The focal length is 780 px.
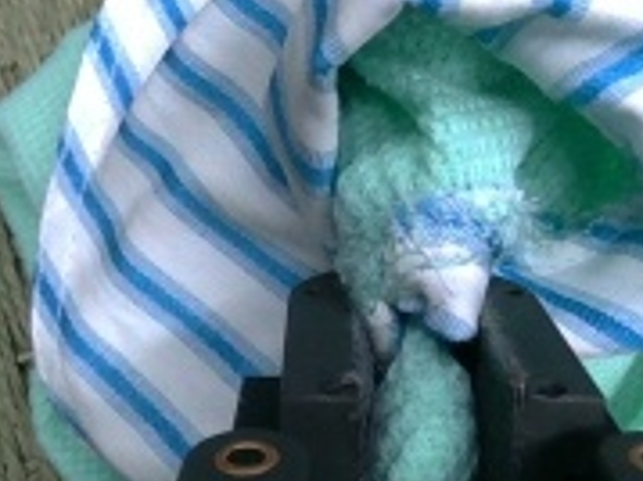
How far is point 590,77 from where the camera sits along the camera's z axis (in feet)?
0.267

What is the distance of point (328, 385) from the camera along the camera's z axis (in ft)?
0.252

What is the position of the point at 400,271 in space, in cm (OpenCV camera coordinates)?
(0.9, 0.4, 8.9)

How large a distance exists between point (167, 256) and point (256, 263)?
13mm

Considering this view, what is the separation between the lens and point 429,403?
0.086m

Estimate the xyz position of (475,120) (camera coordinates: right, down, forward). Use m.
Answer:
(0.018, -0.014, 0.091)

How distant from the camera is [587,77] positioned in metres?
0.081

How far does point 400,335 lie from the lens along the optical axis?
92 mm

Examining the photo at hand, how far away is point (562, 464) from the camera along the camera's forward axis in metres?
0.074

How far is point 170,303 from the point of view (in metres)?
0.108

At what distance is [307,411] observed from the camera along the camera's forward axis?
0.074m

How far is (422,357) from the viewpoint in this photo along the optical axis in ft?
0.294

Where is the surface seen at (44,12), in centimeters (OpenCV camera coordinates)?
(-7.2, -5.9, 20.7)
